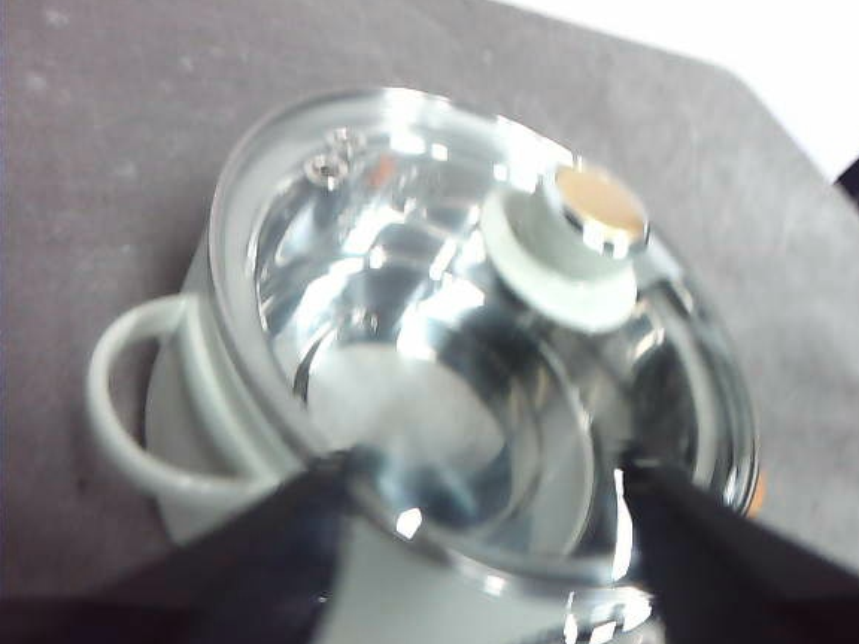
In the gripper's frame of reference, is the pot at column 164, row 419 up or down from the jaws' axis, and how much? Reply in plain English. Move the gripper 4.8 cm down.
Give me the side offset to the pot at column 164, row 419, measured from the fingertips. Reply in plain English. Around 11.9 cm left.
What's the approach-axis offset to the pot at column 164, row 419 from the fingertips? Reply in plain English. 10.9 cm in the pointing direction.
